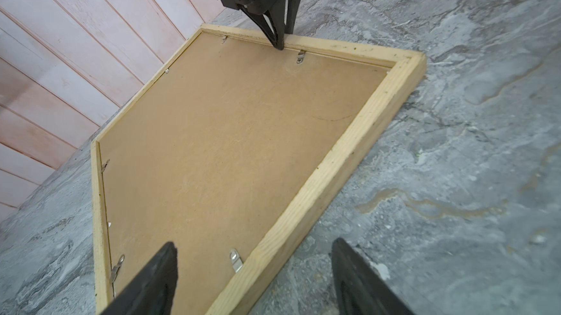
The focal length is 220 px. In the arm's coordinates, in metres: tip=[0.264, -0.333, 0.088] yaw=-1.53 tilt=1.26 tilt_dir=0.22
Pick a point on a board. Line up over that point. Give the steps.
Board: pixel (228, 153)
Spot straight below the gripper: (307, 284)
Gap right in the picture ≈ -0.064 m
Gap up in the picture ≈ 0.117 m
Picture right, in the arm's axes = (cos(yaw), sin(yaw)) = (cos(-1.53), sin(-1.53)) = (0.041, -0.999)
Picture up, in the arm's axes = (-sin(yaw), cos(yaw)) = (0.999, 0.041)
Move = gap right × picture right + gap up × picture up = -0.064 × (0.041, -0.999) + 0.117 × (0.999, 0.041) = (0.114, 0.069) m
New position = tip + move = (0.264, -0.333) + (0.114, 0.069) = (0.378, -0.264) m
Distance to move = √(0.114² + 0.069²) = 0.133 m
Lined up to begin with (within 0.02 m)? 0.133 ≥ 0.02, so no
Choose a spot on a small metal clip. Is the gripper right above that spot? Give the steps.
Small metal clip: pixel (235, 258)
Spot straight below the gripper: (307, 284)
Gap right in the picture ≈ -0.054 m
Gap up in the picture ≈ 0.020 m
Picture right, in the arm's axes = (cos(yaw), sin(yaw)) = (cos(-1.53), sin(-1.53)) = (0.041, -0.999)
Picture up, in the arm's axes = (-sin(yaw), cos(yaw)) = (0.999, 0.041)
Move = gap right × picture right + gap up × picture up = -0.054 × (0.041, -0.999) + 0.020 × (0.999, 0.041) = (0.018, 0.055) m
New position = tip + move = (0.264, -0.333) + (0.018, 0.055) = (0.282, -0.278) m
Distance to move = √(0.018² + 0.055²) = 0.058 m
Lined up (within 0.02 m)? 0.058 ≥ 0.02, so no
